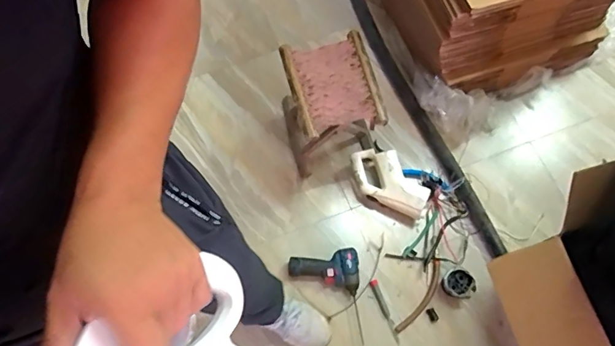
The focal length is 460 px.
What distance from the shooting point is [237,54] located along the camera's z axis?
1.627 m

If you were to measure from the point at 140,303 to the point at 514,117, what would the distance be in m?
1.526

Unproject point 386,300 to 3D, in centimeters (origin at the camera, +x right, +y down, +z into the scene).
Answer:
(21.9, 35.5, 128.7)

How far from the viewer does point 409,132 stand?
149.8 cm

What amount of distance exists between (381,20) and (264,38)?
426 millimetres

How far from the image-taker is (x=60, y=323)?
0.911 feet

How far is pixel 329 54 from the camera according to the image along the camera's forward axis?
126.9 cm

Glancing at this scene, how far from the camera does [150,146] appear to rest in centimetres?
33.0

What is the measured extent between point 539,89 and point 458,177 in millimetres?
508

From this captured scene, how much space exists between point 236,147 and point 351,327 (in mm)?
630

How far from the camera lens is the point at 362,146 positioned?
1.478m

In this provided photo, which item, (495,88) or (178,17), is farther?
(495,88)

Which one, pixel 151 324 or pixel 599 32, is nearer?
pixel 151 324

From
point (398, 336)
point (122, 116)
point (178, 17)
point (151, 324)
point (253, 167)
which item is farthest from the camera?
point (253, 167)

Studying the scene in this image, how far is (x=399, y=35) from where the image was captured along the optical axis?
1.583 metres

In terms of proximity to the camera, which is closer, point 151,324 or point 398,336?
point 151,324

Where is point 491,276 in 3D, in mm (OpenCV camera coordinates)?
(492, 278, 1238)

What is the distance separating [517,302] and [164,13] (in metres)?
1.164

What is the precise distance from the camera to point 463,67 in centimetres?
140.4

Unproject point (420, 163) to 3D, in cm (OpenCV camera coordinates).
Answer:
(35.5, -3.0, 145.5)

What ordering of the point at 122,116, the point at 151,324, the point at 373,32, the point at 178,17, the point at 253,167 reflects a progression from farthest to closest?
the point at 373,32
the point at 253,167
the point at 178,17
the point at 122,116
the point at 151,324

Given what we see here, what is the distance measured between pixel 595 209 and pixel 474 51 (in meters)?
0.602

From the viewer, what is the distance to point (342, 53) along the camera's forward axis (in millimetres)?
1265
